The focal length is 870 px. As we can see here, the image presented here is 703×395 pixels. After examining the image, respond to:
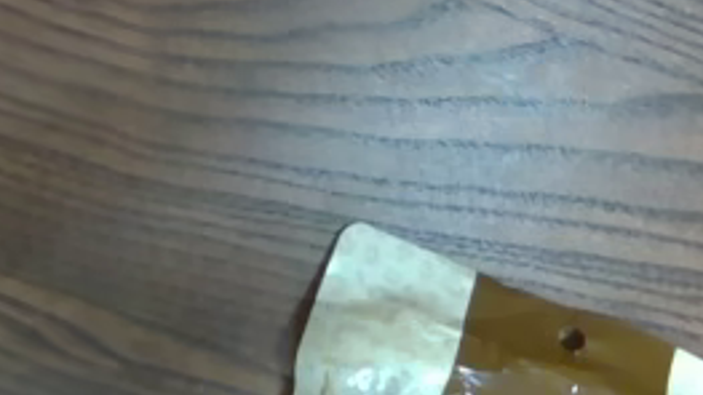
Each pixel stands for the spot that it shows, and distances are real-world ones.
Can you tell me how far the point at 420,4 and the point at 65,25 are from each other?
10.3 centimetres

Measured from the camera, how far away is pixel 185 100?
25.6 centimetres

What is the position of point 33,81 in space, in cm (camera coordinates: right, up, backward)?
(-9.2, 3.3, -25.0)

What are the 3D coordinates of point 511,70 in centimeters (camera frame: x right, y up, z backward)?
(4.7, 3.7, -26.8)

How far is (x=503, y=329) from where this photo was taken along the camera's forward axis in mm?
262

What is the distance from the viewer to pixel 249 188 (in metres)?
0.260

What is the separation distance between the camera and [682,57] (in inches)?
10.81

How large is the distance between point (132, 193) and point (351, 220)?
0.066 meters

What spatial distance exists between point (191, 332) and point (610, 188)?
13.6cm

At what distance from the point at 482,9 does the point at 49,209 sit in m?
0.141

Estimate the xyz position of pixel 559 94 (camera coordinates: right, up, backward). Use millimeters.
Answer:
(62, 30, -270)

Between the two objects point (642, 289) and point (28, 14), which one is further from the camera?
point (642, 289)

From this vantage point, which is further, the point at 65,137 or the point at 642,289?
the point at 642,289

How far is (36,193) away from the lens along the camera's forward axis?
0.252 metres

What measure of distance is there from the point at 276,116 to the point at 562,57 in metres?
0.087

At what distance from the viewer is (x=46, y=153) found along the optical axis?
0.252 metres

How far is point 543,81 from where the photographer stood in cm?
26.9

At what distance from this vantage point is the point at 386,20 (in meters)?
0.262

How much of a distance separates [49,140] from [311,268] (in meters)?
0.086

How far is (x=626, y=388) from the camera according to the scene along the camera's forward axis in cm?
26.4

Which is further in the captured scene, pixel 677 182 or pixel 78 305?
pixel 677 182
